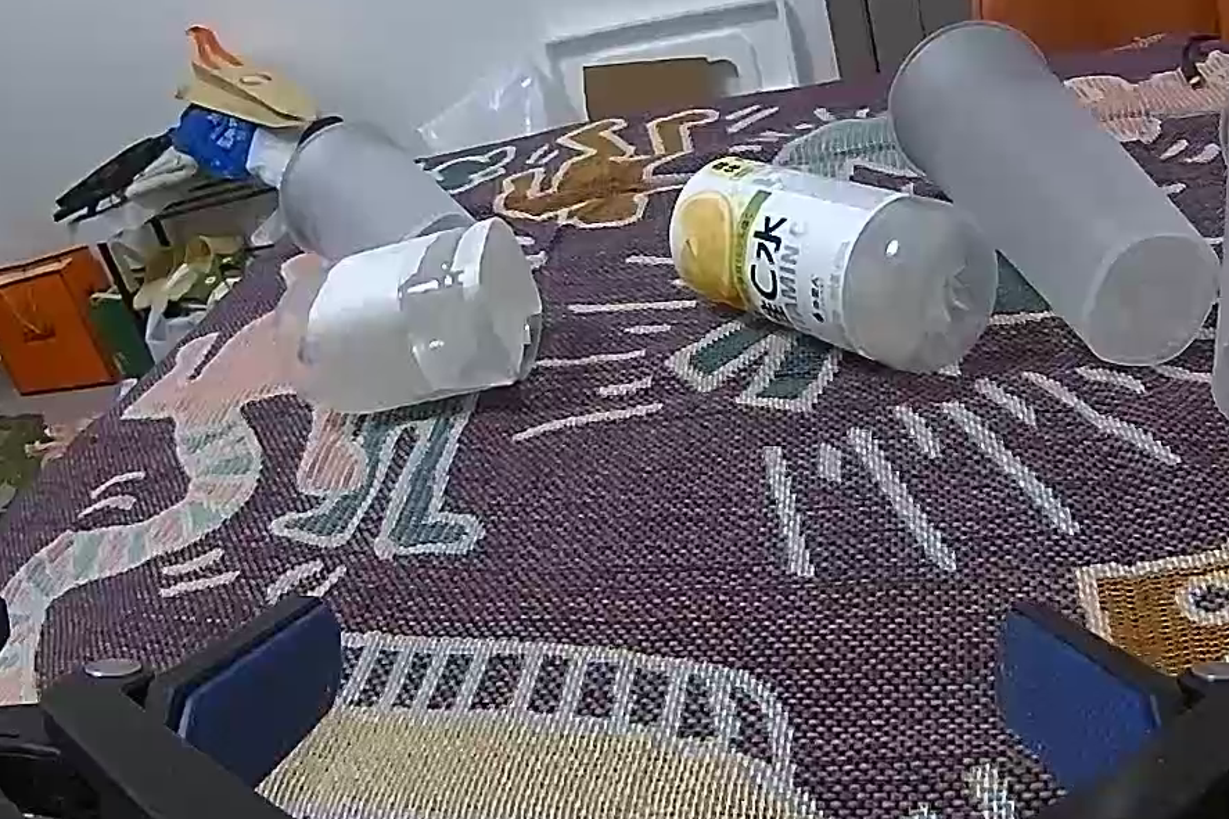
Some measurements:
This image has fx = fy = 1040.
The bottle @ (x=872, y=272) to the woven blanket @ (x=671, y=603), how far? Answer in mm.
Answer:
131 millimeters
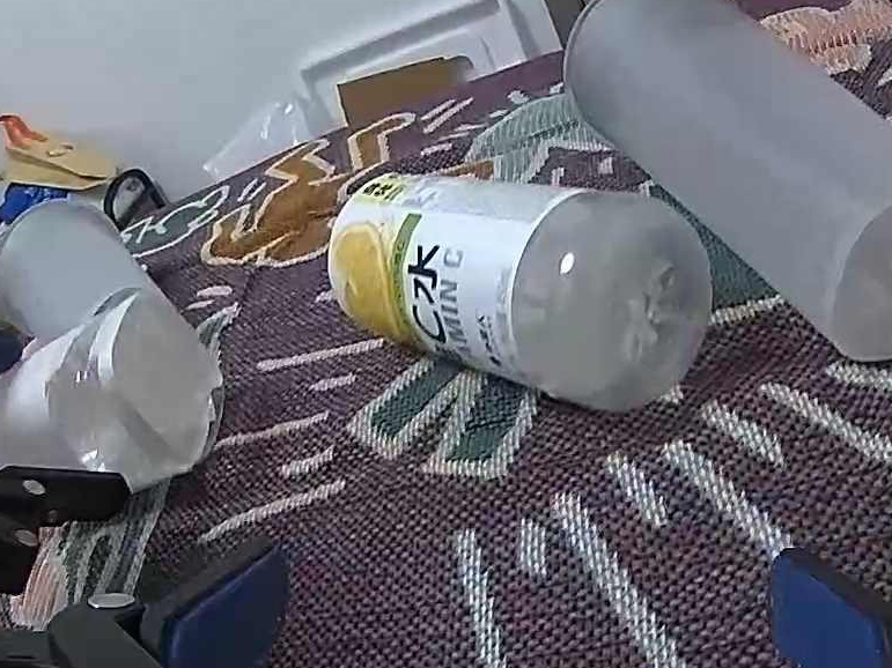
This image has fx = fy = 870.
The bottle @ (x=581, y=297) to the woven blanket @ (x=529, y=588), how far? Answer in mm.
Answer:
78 millimeters
